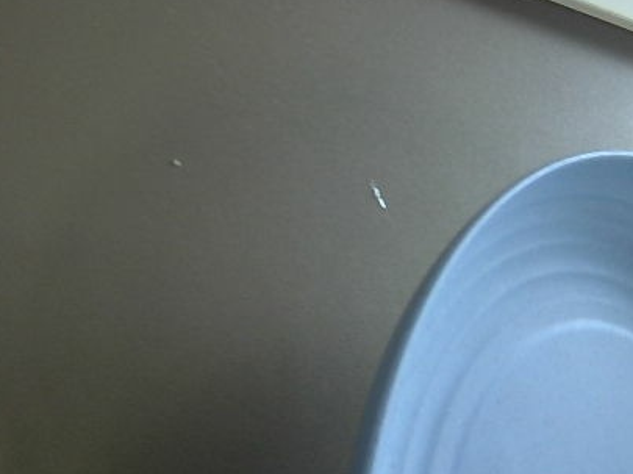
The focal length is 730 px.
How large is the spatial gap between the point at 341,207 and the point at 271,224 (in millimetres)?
30

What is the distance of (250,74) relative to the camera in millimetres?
258

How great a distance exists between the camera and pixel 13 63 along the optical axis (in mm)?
216

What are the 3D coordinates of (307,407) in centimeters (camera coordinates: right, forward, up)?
(-0.3, 24.7, -5.7)

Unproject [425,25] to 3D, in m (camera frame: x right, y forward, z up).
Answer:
(0.046, 0.303, 0.089)

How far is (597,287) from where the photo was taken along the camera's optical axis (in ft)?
0.69

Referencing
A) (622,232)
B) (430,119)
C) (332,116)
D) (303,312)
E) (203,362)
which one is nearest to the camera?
(622,232)

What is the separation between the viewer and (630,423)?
0.701 feet

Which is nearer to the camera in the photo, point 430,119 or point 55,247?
point 55,247

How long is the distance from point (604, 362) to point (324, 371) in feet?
0.29

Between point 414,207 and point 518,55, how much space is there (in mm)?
98

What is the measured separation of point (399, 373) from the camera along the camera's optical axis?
15.0 cm

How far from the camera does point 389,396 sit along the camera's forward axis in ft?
0.49

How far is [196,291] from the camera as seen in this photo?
0.768 ft

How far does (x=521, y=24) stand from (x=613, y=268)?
161mm

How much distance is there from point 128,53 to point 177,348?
0.319 ft

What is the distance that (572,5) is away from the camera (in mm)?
349

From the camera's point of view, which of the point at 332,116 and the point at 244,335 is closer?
the point at 244,335

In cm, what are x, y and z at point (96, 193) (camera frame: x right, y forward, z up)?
(-6.8, 22.3, 1.4)

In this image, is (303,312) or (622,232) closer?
(622,232)

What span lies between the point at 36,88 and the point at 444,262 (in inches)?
5.43

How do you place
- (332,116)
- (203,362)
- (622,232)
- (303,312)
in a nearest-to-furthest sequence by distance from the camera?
(622,232)
(203,362)
(303,312)
(332,116)

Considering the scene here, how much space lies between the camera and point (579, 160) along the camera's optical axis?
18.6cm
